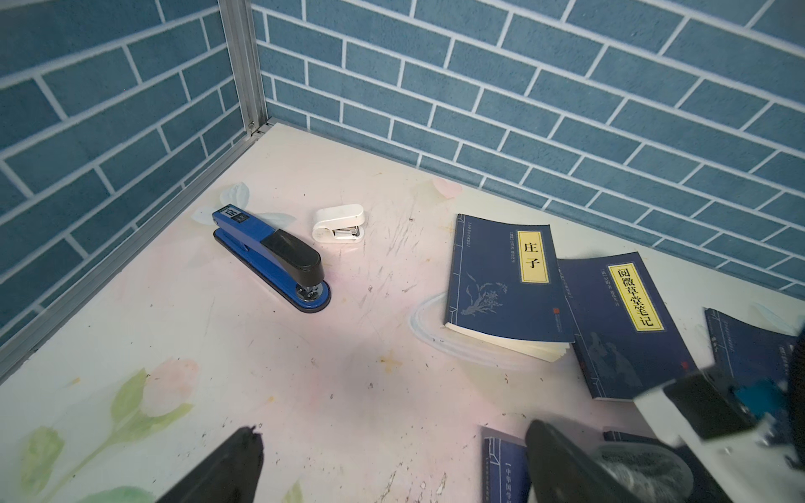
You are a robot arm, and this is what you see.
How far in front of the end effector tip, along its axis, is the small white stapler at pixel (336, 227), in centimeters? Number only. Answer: 27
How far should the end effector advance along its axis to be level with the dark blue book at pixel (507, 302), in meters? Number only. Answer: 0.21
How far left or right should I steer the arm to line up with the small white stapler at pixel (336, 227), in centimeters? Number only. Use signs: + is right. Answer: -7
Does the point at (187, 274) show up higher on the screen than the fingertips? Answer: yes
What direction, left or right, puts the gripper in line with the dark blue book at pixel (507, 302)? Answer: right
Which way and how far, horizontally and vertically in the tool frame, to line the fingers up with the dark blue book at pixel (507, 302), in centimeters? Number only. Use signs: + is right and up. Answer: 13, -9
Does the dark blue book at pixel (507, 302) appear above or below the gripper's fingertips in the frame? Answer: above
